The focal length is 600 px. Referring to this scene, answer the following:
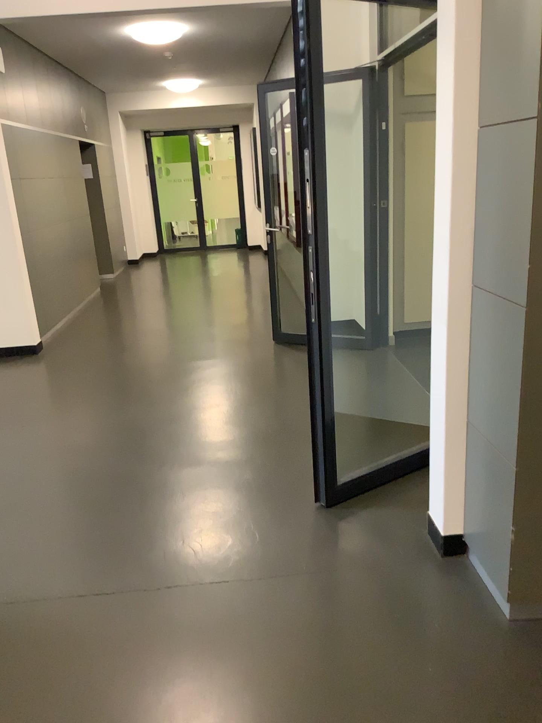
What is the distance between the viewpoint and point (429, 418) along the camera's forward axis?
7.57 feet

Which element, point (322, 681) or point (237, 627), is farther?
point (237, 627)

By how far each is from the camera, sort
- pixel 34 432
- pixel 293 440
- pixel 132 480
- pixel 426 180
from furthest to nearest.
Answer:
1. pixel 34 432
2. pixel 293 440
3. pixel 132 480
4. pixel 426 180

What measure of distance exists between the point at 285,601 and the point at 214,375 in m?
2.73

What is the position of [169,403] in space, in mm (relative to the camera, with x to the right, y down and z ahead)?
(-709, 355, 4238)

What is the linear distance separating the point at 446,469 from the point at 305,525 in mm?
717

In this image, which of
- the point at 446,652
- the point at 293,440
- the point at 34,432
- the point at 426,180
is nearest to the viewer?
the point at 446,652

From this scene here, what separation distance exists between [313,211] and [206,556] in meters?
1.48

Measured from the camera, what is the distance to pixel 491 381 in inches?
77.0

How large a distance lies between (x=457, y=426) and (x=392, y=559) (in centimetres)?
62

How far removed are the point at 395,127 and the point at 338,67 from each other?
17.9 inches

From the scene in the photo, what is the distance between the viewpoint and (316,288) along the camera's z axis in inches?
97.9

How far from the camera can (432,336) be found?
7.32ft

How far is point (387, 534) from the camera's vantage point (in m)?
2.57

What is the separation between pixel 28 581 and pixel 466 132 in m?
2.33

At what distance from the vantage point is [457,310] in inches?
81.8

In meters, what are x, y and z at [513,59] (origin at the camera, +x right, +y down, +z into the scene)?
(0.66, -0.79, 1.62)

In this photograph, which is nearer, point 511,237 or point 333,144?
point 511,237

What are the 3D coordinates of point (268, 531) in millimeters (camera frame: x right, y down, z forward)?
(-7, 781, 2646)

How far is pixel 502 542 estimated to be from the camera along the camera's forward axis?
1.96m

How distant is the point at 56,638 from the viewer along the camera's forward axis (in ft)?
6.86

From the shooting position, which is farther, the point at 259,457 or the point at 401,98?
the point at 259,457

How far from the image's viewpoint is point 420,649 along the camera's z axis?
1942mm
